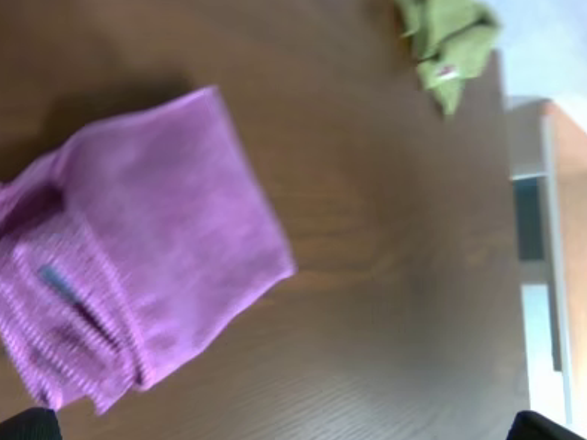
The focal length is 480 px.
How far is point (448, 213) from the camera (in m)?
0.606
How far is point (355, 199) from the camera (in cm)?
44.0
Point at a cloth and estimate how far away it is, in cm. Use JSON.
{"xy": [131, 246], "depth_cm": 21.0}
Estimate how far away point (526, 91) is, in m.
1.009
